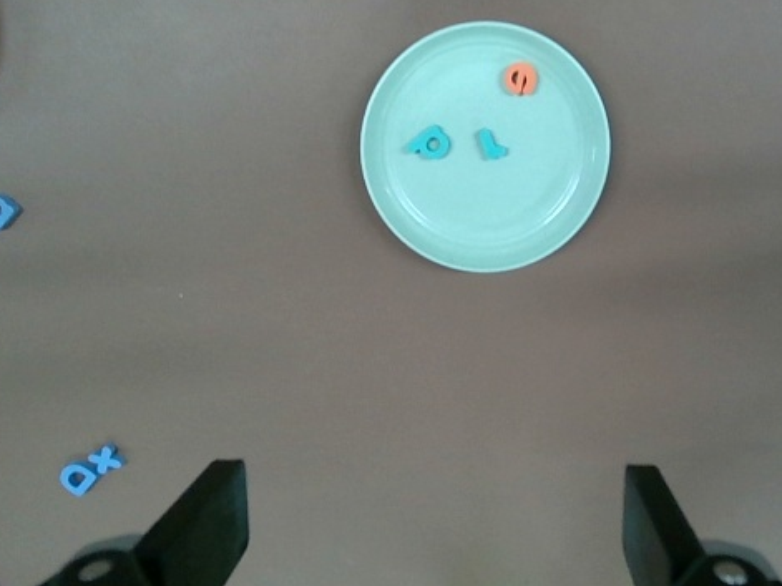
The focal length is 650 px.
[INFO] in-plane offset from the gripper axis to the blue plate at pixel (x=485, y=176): 1.6 centimetres right, then 7.3 centimetres up
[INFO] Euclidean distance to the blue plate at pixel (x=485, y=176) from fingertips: 39.0 centimetres
